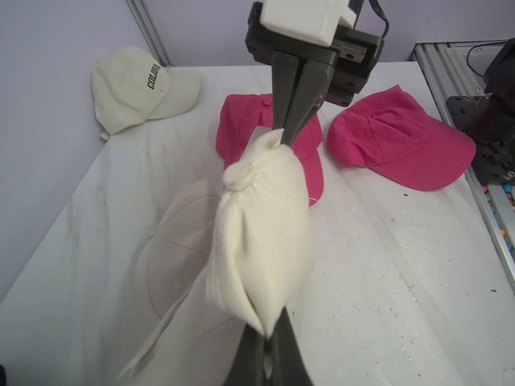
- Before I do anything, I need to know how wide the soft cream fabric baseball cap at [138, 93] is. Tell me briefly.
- 22.1 cm, roughly.
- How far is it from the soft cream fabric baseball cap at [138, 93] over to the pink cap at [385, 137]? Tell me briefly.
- Approximately 52.5 cm.
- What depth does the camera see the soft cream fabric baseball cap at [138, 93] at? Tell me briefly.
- Around 49.1 cm.
